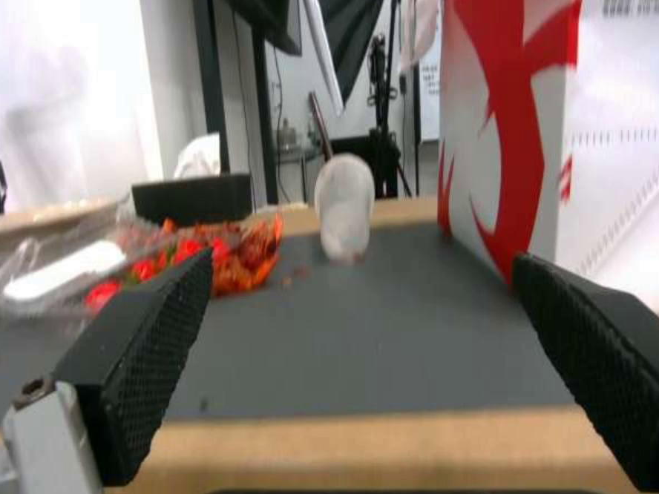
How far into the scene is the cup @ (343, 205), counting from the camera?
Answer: The cup @ (343, 205) sits about 42.2 cm away.
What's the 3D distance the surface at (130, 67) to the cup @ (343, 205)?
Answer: Roughly 67.5 cm in a straight line.
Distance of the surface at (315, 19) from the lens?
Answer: The depth is 122.5 cm.
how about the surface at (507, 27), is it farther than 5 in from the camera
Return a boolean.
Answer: true
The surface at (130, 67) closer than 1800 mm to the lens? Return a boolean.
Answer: true
